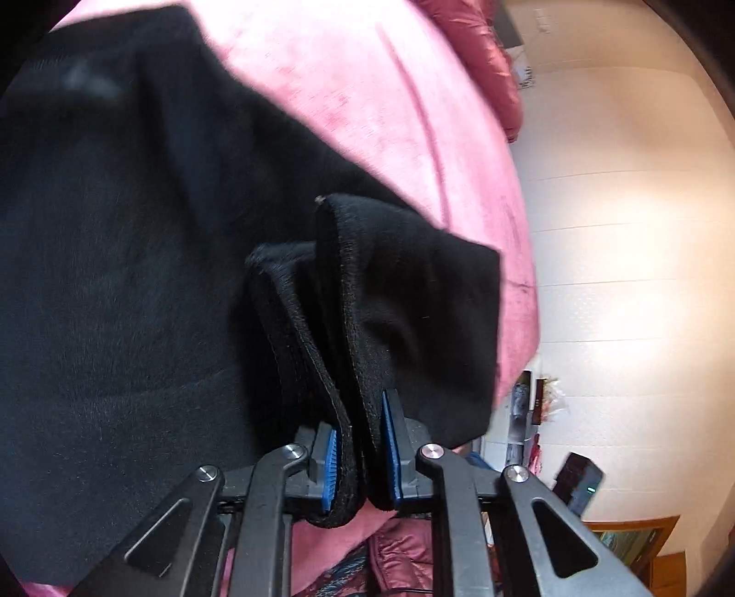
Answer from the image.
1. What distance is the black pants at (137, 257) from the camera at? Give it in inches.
3.2
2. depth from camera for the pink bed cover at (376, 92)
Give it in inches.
7.7
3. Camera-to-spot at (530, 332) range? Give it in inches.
33.5
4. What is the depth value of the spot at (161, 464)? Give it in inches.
3.2
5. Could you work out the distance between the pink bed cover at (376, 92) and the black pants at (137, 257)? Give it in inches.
9.4
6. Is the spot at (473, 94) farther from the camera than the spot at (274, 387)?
Yes
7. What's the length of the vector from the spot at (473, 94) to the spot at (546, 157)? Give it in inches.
52.1
